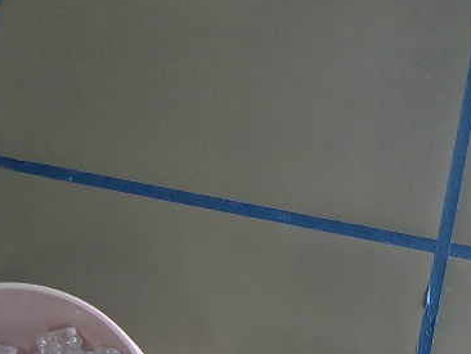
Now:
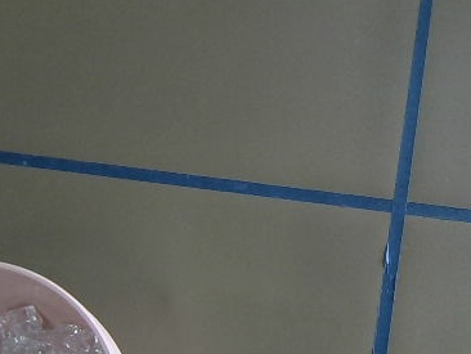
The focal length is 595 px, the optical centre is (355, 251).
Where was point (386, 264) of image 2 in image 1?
[427, 305]
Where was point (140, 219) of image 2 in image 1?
[183, 243]
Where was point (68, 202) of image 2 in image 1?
[112, 221]
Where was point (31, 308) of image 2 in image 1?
[72, 330]
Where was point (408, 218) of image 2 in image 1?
[451, 259]
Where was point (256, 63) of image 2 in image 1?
[306, 92]
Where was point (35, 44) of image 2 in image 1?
[86, 59]
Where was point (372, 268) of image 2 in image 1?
[412, 308]
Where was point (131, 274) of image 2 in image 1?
[171, 299]
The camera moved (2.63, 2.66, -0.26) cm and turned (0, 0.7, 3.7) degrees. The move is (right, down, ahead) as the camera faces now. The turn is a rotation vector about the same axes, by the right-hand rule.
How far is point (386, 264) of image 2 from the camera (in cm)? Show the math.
Same point in image 1: (427, 305)
Lens distortion: small
With the camera's turn undone = (427, 305) rotated by (0, -0.7, -3.7) degrees = (423, 300)
Shift in x = 423 − 386 = 37 px
Pixels from centre = 423 − 355 = 68 px
Depth = (focal length × move right − pixels from centre × move ahead) ÷ shift = (595 × 2.63 − 68 × (-0.26)) ÷ 37 = (1564.85 − (-17.68)) ÷ 37 = 1582.53 ÷ 37 = 42.8 cm
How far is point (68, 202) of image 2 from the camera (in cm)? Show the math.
Same point in image 1: (112, 221)
Lens distortion: small
With the camera's turn undone = (112, 221) rotated by (0, -0.7, -3.7) degrees = (102, 237)
Shift in y = 237 − 202 = 35 px
Pixels from centre = 237 − 251 = -14 px
Depth = (focal length × move down − pixels from centre × move ahead) ÷ shift = (595 × 2.66 − (-14) × (-0.26)) ÷ 35 = (1582.7 − 3.64) ÷ 35 = 1579.06 ÷ 35 = 45.1 cm
